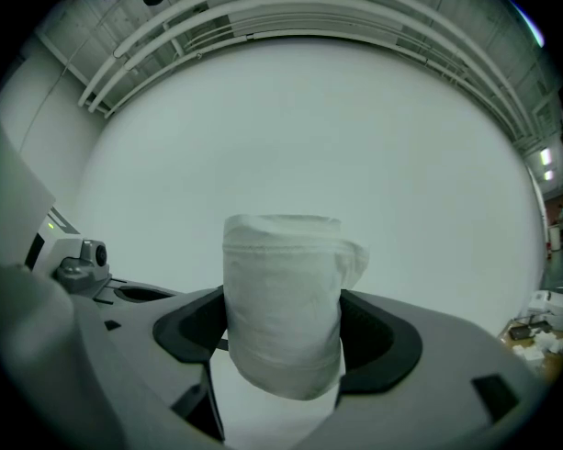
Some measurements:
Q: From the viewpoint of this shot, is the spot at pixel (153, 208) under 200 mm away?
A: No
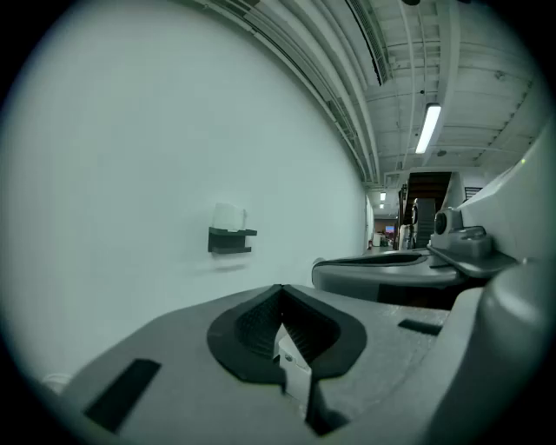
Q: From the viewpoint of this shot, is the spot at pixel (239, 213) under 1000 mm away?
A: Yes
